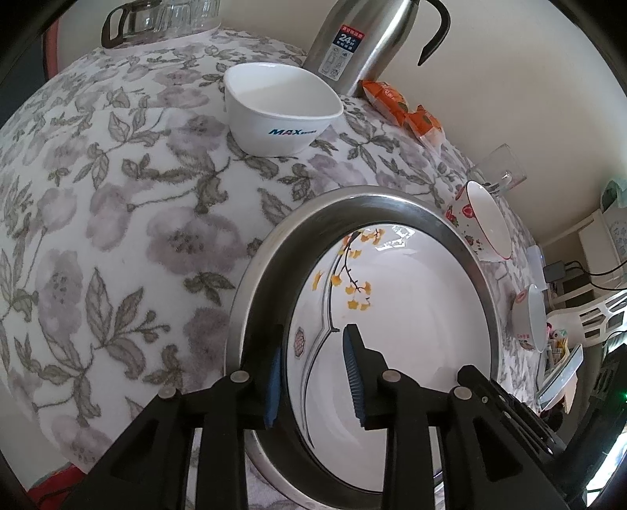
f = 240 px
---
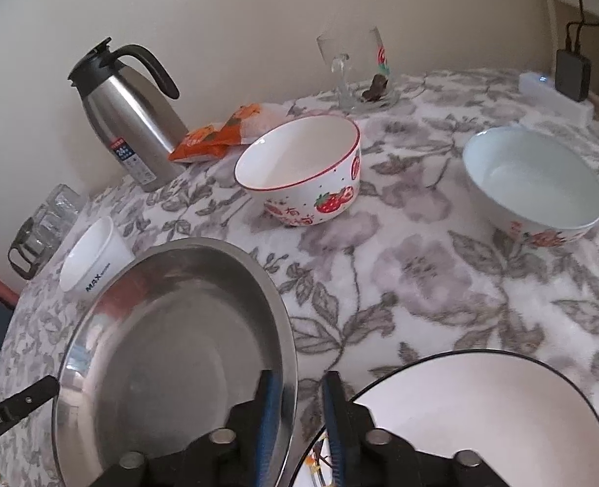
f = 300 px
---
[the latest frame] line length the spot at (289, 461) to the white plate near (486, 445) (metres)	0.120
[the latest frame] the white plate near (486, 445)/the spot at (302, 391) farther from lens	spot at (302, 391)
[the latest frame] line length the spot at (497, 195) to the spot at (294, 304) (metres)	0.182
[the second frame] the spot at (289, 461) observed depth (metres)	0.148
